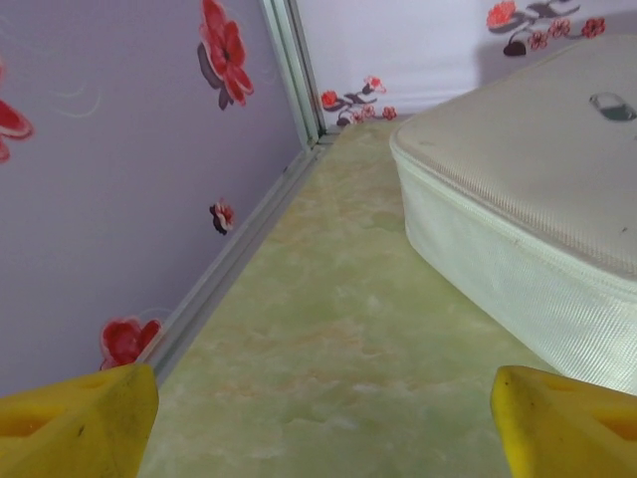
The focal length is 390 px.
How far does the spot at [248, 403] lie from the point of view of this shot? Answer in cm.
25.8

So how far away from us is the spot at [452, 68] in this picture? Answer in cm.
48.9

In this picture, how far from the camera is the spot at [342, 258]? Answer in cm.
34.5

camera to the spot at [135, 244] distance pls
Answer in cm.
36.4

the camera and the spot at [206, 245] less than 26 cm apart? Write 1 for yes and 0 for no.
0

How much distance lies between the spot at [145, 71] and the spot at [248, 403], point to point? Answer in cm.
30.4

